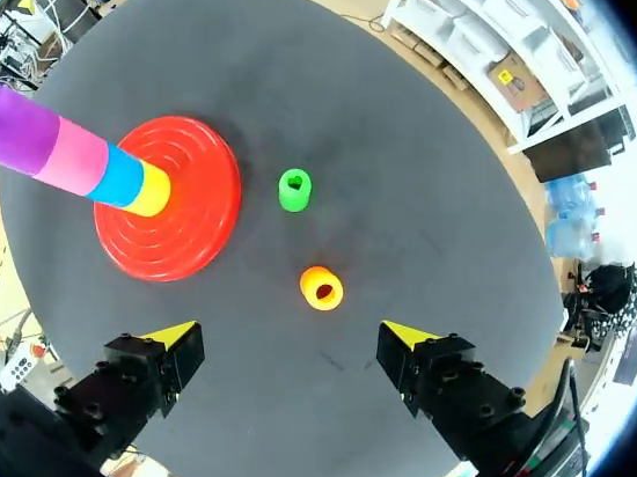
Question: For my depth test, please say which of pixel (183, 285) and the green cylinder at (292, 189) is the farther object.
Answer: Pixel (183, 285).

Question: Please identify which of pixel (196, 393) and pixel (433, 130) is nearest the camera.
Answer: Pixel (196, 393).

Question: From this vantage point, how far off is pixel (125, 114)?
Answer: Approx. 20.9cm.

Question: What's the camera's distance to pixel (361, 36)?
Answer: Approx. 24.6cm.

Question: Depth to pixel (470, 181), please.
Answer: Approx. 25.5cm.

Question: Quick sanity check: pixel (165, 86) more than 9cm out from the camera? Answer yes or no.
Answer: Yes.

